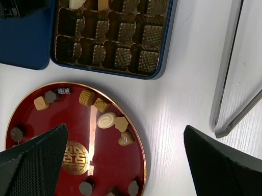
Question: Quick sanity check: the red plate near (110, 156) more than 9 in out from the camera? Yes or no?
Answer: Yes.

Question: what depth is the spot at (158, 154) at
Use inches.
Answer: 13.6 in.

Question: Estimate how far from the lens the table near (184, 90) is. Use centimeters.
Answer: 32.6 cm.

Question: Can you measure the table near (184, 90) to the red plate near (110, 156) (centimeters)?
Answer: 17.9 cm.

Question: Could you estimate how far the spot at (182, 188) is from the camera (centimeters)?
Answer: 33.8 cm.

